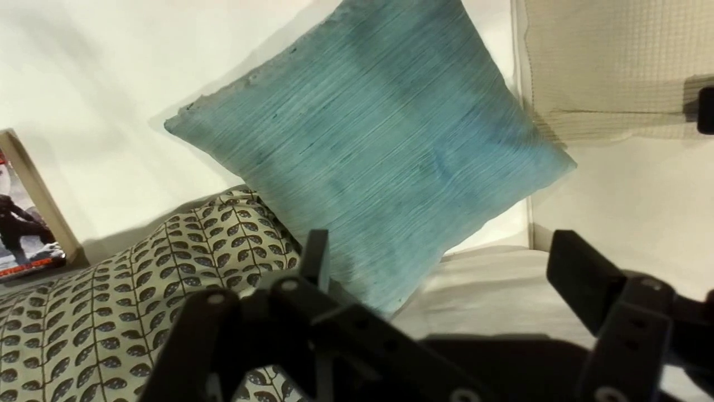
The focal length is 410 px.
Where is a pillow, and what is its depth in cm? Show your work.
Position in the image: (372, 129)
Edge pixels: (278, 217), (486, 50)
Size in pixels = √((486 - 278)² + (217 - 50)²) = 267 px
True size ≈ 33.3 cm
Depth = focal length · true size / size in pixels = 410 · 33.3 / 267 = 51.1 cm
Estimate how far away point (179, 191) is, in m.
0.55
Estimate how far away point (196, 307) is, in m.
0.10
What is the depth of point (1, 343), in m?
0.39
